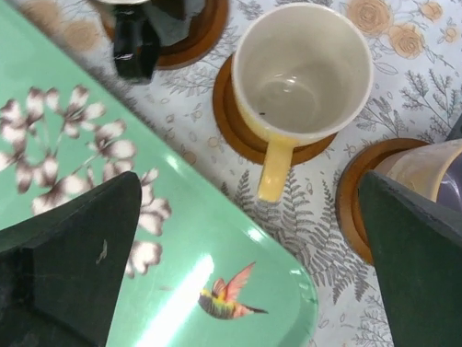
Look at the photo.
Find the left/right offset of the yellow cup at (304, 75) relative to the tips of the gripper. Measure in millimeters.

I need to move sideways to line up with the yellow cup at (304, 75), and the move is 44 mm to the right.

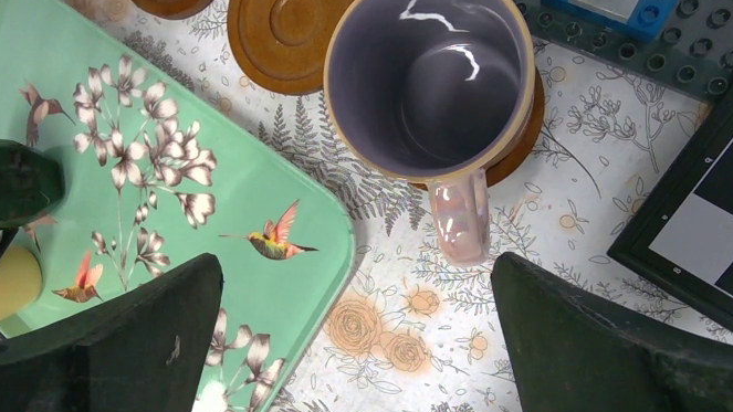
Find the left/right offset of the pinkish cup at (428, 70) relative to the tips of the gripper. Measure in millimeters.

I need to move sideways to line up with the pinkish cup at (428, 70), and the move is 43 mm to the right.

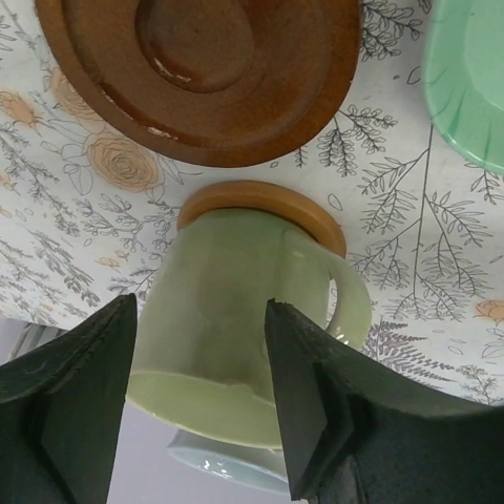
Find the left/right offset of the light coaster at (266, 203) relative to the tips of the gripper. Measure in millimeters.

I need to move sideways to line up with the light coaster at (266, 203), and the move is 28 mm to the right.

